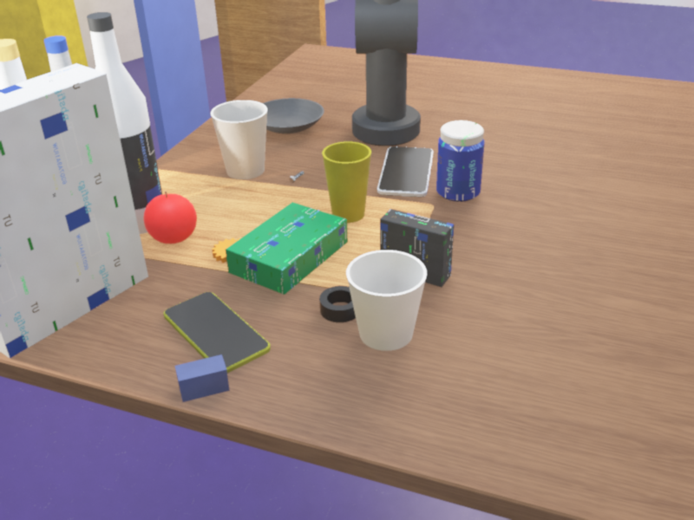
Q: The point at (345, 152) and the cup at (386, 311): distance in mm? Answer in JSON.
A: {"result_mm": 349}
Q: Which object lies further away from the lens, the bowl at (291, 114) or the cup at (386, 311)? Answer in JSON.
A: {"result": "bowl"}
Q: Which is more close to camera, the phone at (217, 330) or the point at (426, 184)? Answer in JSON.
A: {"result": "phone at (217, 330)"}
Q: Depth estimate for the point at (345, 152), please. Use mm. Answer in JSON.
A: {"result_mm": 1109}
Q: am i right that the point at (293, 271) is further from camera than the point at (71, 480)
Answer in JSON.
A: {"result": false}
